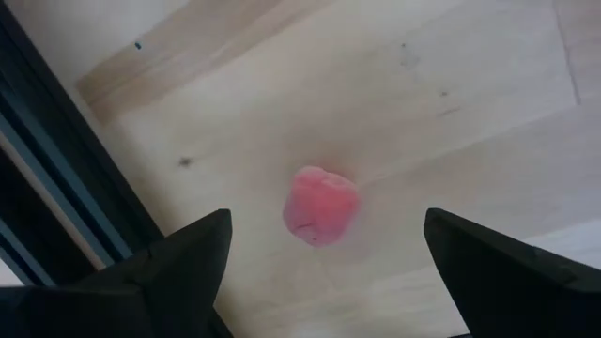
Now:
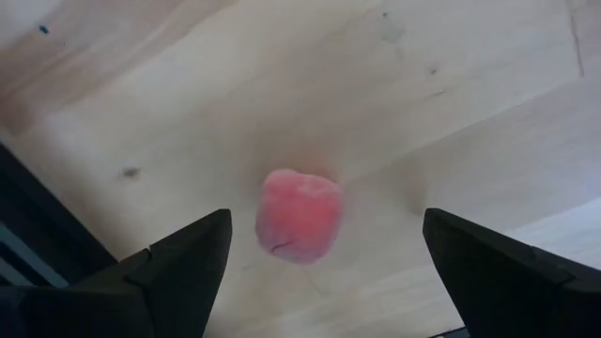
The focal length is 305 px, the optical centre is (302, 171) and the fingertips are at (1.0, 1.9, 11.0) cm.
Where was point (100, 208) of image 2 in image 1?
[157, 189]
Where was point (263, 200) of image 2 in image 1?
[293, 188]
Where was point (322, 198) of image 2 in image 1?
[342, 191]
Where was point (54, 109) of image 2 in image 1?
[132, 108]
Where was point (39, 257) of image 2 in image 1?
[108, 222]
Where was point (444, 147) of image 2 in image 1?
[453, 159]
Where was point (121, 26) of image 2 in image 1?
[196, 44]
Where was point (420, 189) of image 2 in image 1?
[429, 195]
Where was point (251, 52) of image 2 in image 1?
[295, 69]
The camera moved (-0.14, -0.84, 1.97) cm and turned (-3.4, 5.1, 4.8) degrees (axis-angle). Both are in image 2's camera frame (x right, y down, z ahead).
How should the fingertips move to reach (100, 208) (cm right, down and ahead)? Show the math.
Match in image 1: (157, 189)
Lens distortion: small
Without the rotation = (157, 189) rotated by (3.4, -5.1, -4.8) degrees = (124, 185)
Shift in x = 124 - 100 = 24 px
Pixels from centre = 124 - 302 = -178 px
Depth = (focal length * move right - pixels from centre * move ahead) / shift = (305 * (-0.14) - (-178) * 1.97) / 24 = (-42.7 - (-350.66)) / 24 = 307.96 / 24 = 12.8 cm
Right of the camera = (x - centre x) * depth / focal length = (100 - 302) * 12.8 / 305 = -8.5 cm
Down from the camera = (y - centre y) * depth / focal length = (208 - 171) * 12.8 / 305 = 1.6 cm
From the fingertips = (right, down, depth) - fingertips = (-8.5, 1.6, 12.8) - (1.0, 1.9, 11.0) = (-9.5, -0.3, 1.8) cm
If I closed now, would that point be between the fingertips? no
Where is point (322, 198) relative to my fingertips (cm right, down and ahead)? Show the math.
Match in image 1: (342, 191)
Lens distortion: small
Without the rotation = (342, 191) rotated by (3.4, -5.1, -4.8) degrees = (315, 171)
Shift in y = 171 - 198 = -27 px
Pixels from centre = 171 - 171 = 0 px
Depth = (focal length * move down - pixels from centre * move ahead) / shift = (305 * (-0.84) - 0 * 1.97) / (-27) = (-256.2 - 0) / (-27) = -256.2 / (-27) = 9.5 cm
Right of the camera = (x - centre x) * depth / focal length = (322 - 302) * 9.5 / 305 = 0.6 cm
Down from the camera = (y - centre y) * depth / focal length = (198 - 171) * 9.5 / 305 = 0.8 cm
From the fingertips = (right, down, depth) - fingertips = (0.6, 0.8, 9.5) - (1.0, 1.9, 11.0) = (-0.4, -1.1, -1.5) cm
If I closed now, would that point be between the fingertips? maybe
